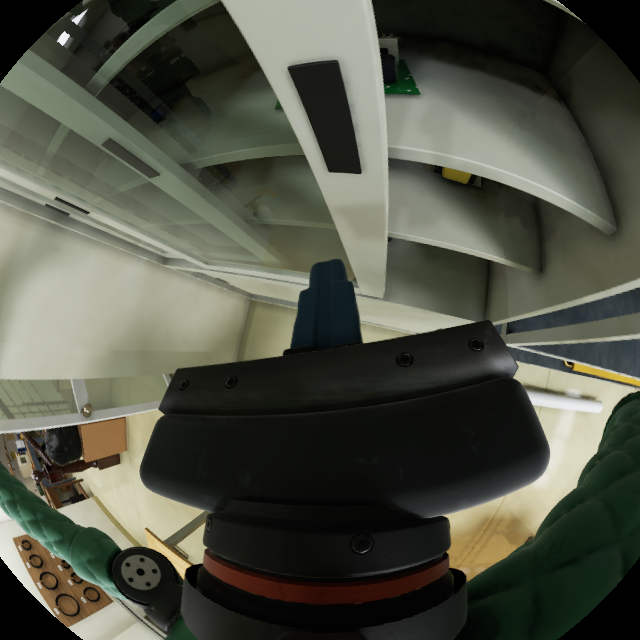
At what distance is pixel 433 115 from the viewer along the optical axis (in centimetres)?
14.3

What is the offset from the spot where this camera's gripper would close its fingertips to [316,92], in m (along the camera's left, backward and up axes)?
(0.008, 0.077, 0.072)

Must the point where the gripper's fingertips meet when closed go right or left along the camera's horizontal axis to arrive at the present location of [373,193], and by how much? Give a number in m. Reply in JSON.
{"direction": "right", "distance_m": 0.032}

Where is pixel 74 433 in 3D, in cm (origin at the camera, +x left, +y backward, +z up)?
(205.8, -107.9, -95.2)

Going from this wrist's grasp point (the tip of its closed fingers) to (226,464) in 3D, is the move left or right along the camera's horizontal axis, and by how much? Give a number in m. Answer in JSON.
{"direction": "left", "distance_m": 0.028}

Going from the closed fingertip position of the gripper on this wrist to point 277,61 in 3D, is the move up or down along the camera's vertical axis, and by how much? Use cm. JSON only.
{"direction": "up", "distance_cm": 7.9}

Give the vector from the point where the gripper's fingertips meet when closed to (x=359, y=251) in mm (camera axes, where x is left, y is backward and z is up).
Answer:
(-40, -123, 52)

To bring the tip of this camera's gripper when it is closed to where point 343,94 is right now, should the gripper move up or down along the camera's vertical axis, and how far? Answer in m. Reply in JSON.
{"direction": "up", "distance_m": 0.069}

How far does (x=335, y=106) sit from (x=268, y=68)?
36 mm

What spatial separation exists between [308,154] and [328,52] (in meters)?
0.07

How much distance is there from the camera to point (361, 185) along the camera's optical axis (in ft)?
0.48

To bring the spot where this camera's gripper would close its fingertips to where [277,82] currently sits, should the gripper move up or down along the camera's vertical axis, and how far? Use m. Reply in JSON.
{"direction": "up", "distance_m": 0.079}

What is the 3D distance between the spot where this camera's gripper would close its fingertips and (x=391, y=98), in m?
0.20

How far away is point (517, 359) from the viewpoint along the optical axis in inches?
34.27

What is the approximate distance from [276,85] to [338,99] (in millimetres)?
30

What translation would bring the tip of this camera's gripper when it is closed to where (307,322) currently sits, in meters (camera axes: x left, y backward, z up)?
(0.012, 0.049, -0.030)

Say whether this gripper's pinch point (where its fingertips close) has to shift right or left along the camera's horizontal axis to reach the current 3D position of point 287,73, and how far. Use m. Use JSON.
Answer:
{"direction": "left", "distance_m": 0.020}

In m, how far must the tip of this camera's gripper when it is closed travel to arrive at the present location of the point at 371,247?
0.12

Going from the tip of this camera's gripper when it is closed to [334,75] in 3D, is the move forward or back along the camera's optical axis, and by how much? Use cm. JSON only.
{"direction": "back", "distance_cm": 8.9}

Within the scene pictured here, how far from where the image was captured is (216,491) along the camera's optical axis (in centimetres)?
4.1
